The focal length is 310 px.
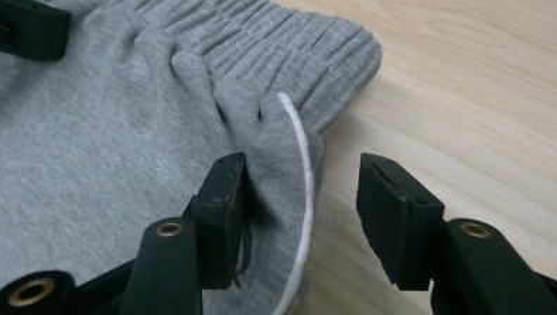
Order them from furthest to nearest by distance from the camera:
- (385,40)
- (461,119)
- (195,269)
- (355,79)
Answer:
(385,40) > (461,119) > (355,79) > (195,269)

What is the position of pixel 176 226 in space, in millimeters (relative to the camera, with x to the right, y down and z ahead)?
(-22, 15, 67)

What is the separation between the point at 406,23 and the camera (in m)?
0.157

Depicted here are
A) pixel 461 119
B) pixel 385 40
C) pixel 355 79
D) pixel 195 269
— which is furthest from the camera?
pixel 385 40

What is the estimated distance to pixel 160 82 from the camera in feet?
0.418

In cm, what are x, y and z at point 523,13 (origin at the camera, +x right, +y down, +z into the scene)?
(12.2, -7.2, 15.3)

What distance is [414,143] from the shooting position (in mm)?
132

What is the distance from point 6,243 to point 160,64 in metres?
0.088

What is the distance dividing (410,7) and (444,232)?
13.8 cm

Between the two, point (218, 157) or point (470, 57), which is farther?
point (470, 57)

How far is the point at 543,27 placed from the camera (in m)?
0.148

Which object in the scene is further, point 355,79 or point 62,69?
point 62,69

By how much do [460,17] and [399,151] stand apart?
0.084m

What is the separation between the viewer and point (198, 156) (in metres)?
0.114

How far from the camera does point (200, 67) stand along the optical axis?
0.123m

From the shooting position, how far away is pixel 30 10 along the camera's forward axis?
0.103 m

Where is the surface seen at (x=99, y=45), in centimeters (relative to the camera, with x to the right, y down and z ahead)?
(-8.4, -5.2, 14.2)

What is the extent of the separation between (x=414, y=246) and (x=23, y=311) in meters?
0.075

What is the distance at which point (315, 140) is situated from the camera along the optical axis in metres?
0.092

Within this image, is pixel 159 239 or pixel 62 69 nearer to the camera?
pixel 159 239

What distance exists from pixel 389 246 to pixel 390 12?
134mm

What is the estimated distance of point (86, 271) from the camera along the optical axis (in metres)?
0.100

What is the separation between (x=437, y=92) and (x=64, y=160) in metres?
0.164
